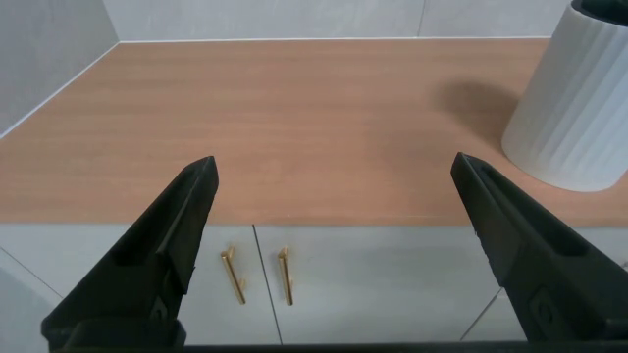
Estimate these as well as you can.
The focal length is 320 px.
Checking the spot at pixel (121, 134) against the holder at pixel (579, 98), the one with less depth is the holder at pixel (579, 98).
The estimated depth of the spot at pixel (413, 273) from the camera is 0.51 meters.
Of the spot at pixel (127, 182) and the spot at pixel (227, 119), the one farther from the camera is the spot at pixel (227, 119).
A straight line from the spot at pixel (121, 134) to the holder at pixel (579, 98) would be 0.64 meters long.
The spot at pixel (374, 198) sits 0.41 meters from the camera.
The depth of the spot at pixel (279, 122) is 0.54 meters.
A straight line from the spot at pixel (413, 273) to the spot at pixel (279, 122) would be 0.33 meters long.
